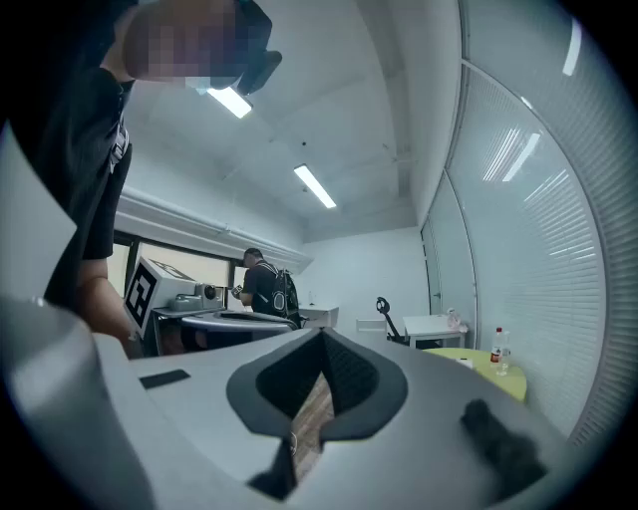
Q1. Estimate the distance from the camera to point 441,144. I need it in m.
A1. ~1.13 m.

Q2. Estimate the distance from the camera to point 440,307. I need it in m.
A2. ~1.98 m.

Q3. Estimate the distance from the camera to point 302,135. I need it in m.
A3. ~2.04 m.

Q4. Estimate the distance from the camera to point 340,125. I need it in m.
A4. ~1.88 m.

